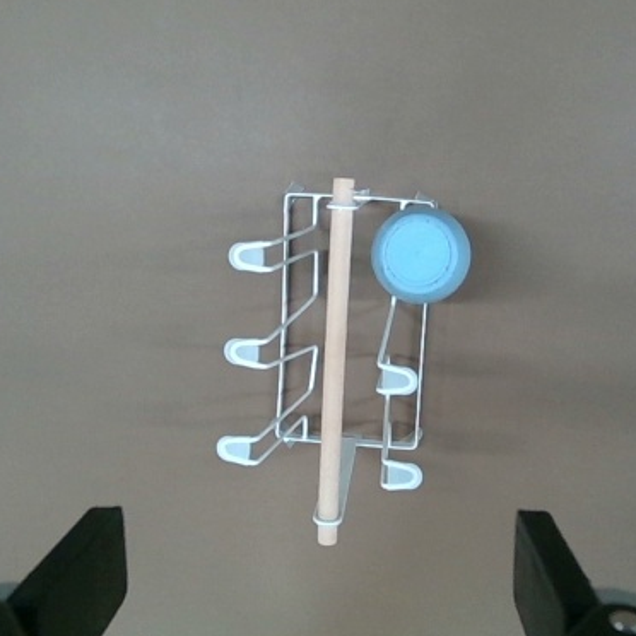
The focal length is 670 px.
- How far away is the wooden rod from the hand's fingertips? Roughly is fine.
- 0.29 m
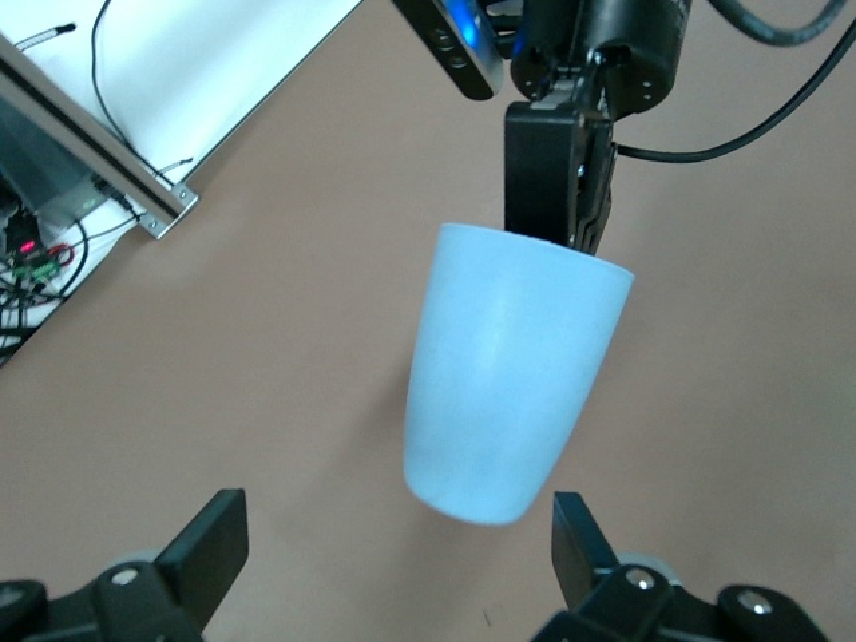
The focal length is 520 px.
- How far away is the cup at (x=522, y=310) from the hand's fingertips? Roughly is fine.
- 0.11 m
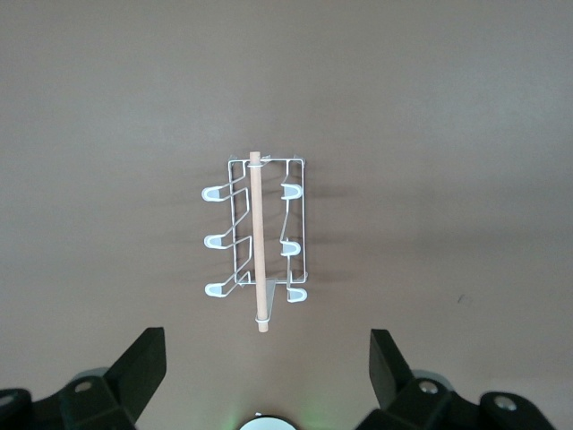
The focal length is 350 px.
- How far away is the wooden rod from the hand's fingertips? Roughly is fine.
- 0.31 m
